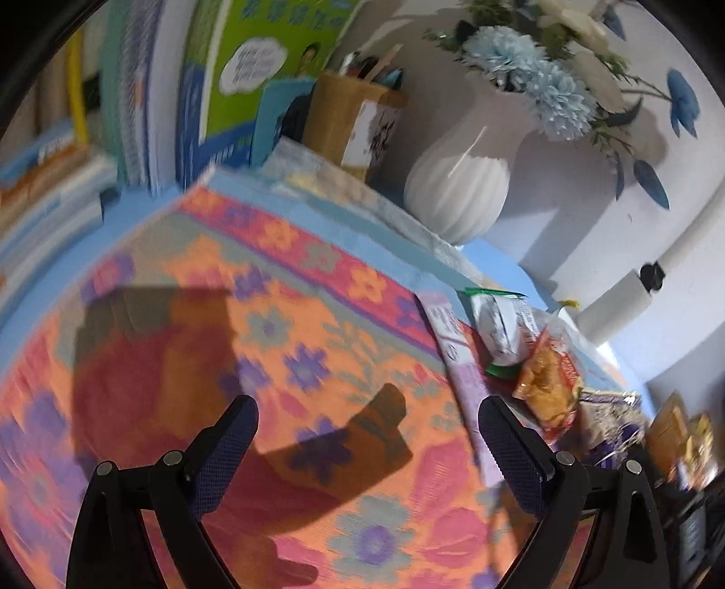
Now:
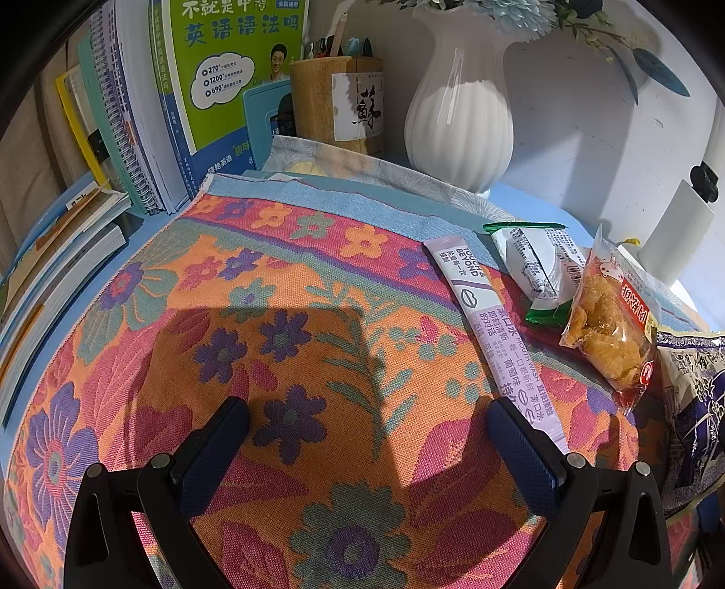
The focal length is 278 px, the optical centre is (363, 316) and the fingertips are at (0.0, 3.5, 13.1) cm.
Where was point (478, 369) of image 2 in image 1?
[455, 408]
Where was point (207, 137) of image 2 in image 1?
[219, 125]
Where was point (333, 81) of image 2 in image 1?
[361, 108]
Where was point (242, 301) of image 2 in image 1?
[260, 329]
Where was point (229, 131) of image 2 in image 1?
[239, 121]
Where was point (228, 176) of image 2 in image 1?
[229, 173]
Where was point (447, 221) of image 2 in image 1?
[437, 278]
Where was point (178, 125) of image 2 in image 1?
[197, 104]
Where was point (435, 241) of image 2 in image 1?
[426, 295]
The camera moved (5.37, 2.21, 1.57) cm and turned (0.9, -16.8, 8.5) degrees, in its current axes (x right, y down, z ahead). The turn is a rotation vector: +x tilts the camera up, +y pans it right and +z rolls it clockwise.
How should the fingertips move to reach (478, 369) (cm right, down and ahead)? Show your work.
Same point in image 1: (455, 408)
Lens distortion: small
With the camera's turn undone = (455, 408) rotated by (-0.9, 16.8, -8.5) degrees = (575, 405)
Shift in x = 575 - 478 = 97 px
Pixels from centre = 575 - 363 = 212 px
Depth = (focal length * move right - pixels from centre * move ahead) / shift = (278 * 5.37 - 212 * 1.57) / 97 = (1492.86 - 332.84) / 97 = 1160.02 / 97 = 12.0 cm
Right of the camera ~ 5.4 cm
Down from the camera ~ 2.4 cm
Offset = (right, down, depth) - fingertips = (5.4, 2.4, 12.0) - (0.0, 3.5, 13.1) = (5.4, -1.1, -1.1) cm
Between the fingers? no
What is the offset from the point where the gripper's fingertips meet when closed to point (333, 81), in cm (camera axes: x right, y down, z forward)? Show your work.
Same point in image 1: (361, 108)
Lens distortion: large, but it has little effect on this depth
With the camera's turn undone = (361, 108) rotated by (-0.9, 16.8, -8.5) degrees = (412, 106)
Shift in x = 412 - 333 = 79 px
Pixels from centre = 412 - 363 = 49 px
Depth = (focal length * move right - pixels from centre * move ahead) / shift = (278 * 5.37 - 49 * 1.57) / 79 = (1492.86 - 76.93) / 79 = 1415.93 / 79 = 17.9 cm
Right of the camera ~ -2.7 cm
Down from the camera ~ -20.8 cm
Offset = (right, down, depth) - fingertips = (-2.7, -20.8, 17.9) - (0.0, 3.5, 13.1) = (-2.7, -24.3, 4.8) cm
Between the fingers? no
